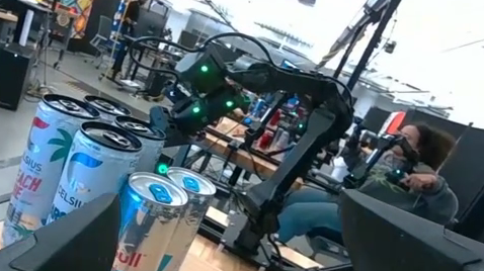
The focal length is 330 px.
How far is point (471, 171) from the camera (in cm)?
332.9
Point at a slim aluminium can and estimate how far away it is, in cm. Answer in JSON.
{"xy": [151, 137], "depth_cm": 31.7}
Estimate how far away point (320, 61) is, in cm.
494.6
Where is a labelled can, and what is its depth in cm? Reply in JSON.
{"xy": [64, 112], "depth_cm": 28.9}
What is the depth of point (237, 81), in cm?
58.5
